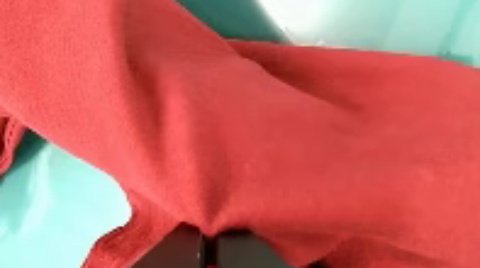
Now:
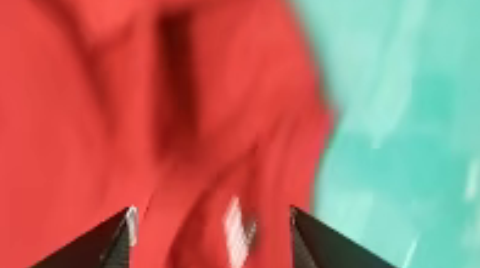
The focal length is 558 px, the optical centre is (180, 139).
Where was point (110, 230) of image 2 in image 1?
on the gripper
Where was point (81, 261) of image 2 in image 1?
on the gripper
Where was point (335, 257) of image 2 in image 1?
on the gripper
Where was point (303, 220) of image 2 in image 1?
on the gripper
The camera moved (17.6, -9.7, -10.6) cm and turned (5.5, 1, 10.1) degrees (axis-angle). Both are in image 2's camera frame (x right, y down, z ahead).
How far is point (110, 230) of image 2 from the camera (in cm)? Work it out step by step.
Match in image 1: it moves with the camera, so can't triangulate
Depth: about 14.6 cm
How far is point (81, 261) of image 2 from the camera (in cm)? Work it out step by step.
Match in image 1: it moves with the camera, so can't triangulate
Depth: about 12.6 cm
